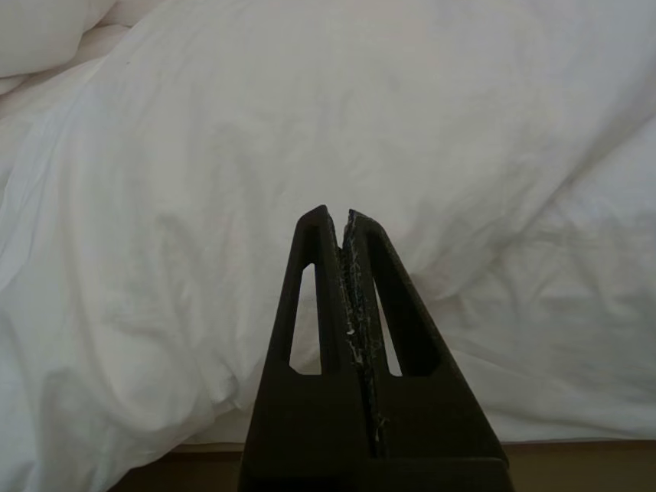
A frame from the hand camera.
**Judging by depth only, is pixel (24, 32) nearer to the viewer than the duvet near (274, 123)? Yes or no?**
no

**I need to know: is pixel (487, 276) nearer the camera than pixel (349, 163) is? Yes or no?**
no

**For my depth test, please say which of pixel (488, 232) and pixel (497, 332) is the farther object.**
pixel (497, 332)

**Give me the depth of pixel (559, 274).**
34.9 cm

